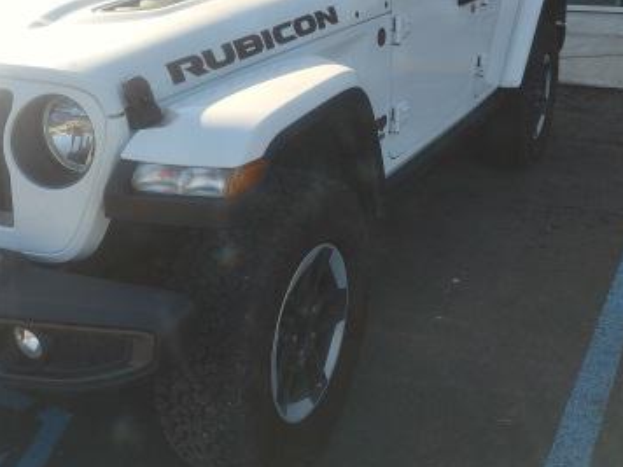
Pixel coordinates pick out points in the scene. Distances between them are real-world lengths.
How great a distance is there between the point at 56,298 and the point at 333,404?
1.10m

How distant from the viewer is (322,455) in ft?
9.08

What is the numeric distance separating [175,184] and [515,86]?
3.16 meters

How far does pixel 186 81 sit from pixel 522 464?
1570 millimetres

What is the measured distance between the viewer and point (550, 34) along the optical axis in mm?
5489

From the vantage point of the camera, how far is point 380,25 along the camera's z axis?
327 cm

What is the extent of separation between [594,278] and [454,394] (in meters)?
1.29

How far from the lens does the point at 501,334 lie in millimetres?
3566

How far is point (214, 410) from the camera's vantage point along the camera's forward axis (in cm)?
220

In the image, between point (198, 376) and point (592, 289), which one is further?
point (592, 289)

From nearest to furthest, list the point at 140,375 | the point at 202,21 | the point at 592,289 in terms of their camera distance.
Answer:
1. the point at 140,375
2. the point at 202,21
3. the point at 592,289

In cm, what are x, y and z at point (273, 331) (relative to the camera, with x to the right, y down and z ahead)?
(-10, 25, 226)

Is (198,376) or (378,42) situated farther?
(378,42)

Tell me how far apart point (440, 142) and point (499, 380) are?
48.3 inches

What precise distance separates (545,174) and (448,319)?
2.23 metres

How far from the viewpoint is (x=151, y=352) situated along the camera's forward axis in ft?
6.42

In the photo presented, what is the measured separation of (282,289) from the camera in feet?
7.39

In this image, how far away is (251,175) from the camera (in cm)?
207

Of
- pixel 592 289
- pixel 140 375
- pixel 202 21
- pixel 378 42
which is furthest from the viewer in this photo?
pixel 592 289

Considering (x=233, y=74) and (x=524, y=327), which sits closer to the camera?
(x=233, y=74)

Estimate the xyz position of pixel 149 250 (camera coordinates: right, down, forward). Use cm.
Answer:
(-43, 5, 225)

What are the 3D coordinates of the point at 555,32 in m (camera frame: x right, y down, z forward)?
(1.56, -1.30, 5.62)

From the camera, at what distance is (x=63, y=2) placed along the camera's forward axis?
2.59m
